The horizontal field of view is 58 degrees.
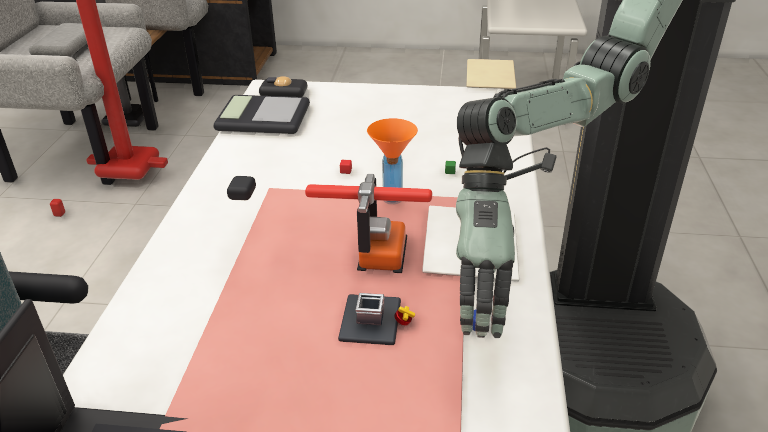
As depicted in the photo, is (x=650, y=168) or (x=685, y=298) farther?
(x=685, y=298)

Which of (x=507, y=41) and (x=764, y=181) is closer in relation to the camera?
(x=764, y=181)

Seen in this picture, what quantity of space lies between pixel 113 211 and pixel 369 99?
1438mm

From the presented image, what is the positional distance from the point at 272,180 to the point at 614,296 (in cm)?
101.1

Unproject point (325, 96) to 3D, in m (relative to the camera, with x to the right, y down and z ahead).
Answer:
(-0.164, -0.334, 1.949)

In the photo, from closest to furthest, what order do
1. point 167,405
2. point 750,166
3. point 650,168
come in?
point 167,405 → point 650,168 → point 750,166

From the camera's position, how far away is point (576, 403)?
174.8cm

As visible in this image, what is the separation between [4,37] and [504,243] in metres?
2.75

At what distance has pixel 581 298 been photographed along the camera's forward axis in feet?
6.43

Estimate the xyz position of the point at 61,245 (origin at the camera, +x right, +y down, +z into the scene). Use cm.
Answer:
(-123.1, 11.3, 266.2)

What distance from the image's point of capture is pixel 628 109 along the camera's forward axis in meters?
1.62

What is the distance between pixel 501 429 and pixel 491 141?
419mm

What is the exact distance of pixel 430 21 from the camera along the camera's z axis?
414.5 centimetres

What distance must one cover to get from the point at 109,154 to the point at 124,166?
0.14 m

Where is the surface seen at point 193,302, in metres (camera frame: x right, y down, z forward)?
(-0.342, 0.155, 1.251)

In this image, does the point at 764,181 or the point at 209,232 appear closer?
the point at 209,232

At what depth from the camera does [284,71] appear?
399.5 centimetres

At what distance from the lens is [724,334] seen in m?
2.23

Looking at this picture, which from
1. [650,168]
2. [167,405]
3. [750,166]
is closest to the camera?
[167,405]

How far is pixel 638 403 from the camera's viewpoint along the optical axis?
5.632 ft

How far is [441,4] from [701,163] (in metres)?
1.77

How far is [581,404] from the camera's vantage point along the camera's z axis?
174.1 centimetres

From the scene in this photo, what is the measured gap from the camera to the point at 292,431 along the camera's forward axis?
3.324 ft
